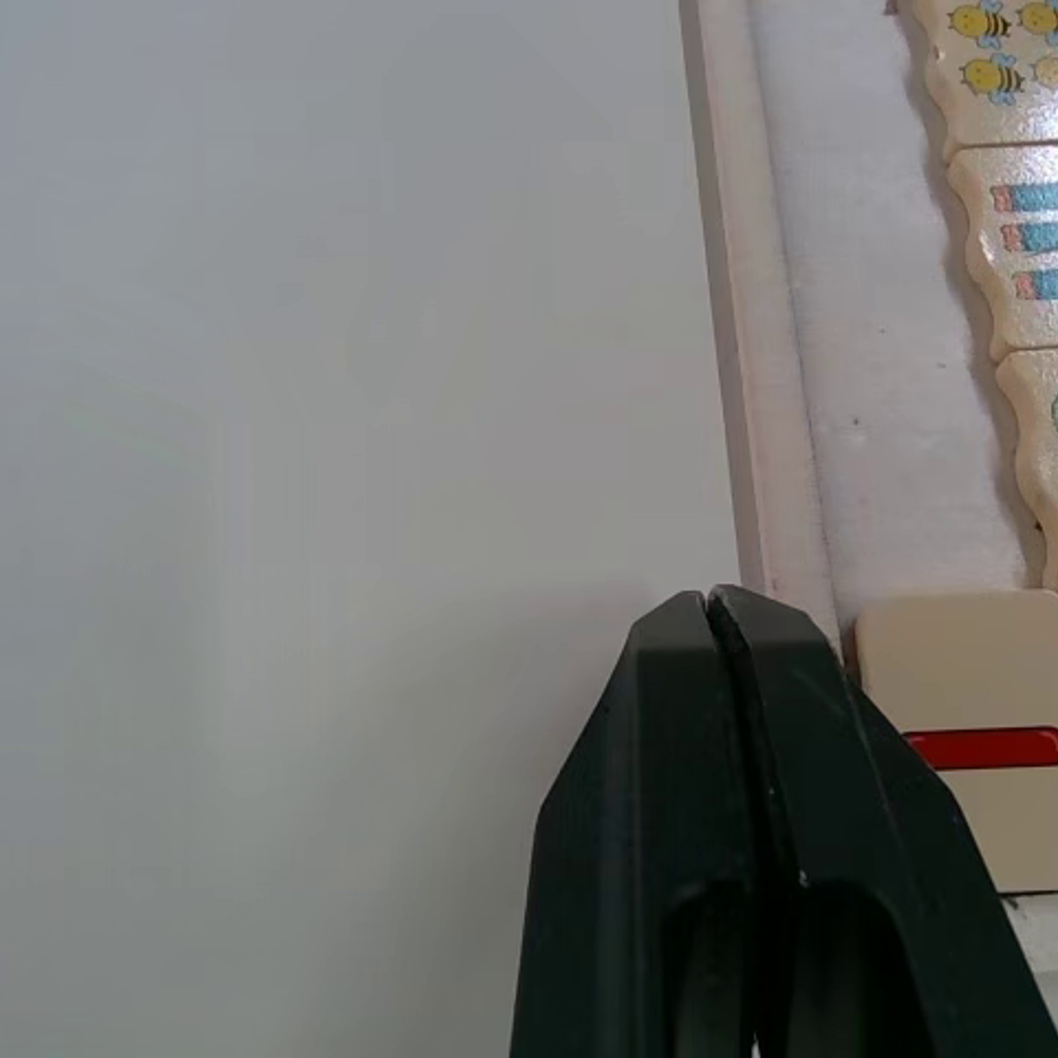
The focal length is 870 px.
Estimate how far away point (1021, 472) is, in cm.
11.9
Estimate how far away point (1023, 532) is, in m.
0.117
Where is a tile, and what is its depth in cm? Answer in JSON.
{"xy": [977, 677], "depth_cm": 11.0}
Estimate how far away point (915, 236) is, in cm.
13.4
